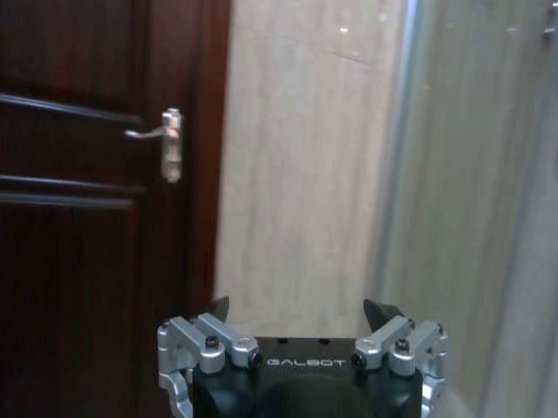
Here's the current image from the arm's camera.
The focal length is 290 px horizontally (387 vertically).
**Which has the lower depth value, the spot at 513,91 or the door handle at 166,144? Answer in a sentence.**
In the depth comparison of the spot at 513,91 and the door handle at 166,144, the closer one is the door handle at 166,144.

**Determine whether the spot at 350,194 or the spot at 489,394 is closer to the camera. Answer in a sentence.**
Between the spot at 350,194 and the spot at 489,394, the one that comes first in depth is the spot at 350,194.

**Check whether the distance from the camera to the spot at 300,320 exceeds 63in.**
No

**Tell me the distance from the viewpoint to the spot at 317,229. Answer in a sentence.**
The spot at 317,229 appears at a camera distance of 34.2in.

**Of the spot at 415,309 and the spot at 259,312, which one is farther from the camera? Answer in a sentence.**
Comparing the spot at 415,309 and the spot at 259,312, the more distant object is the spot at 415,309.

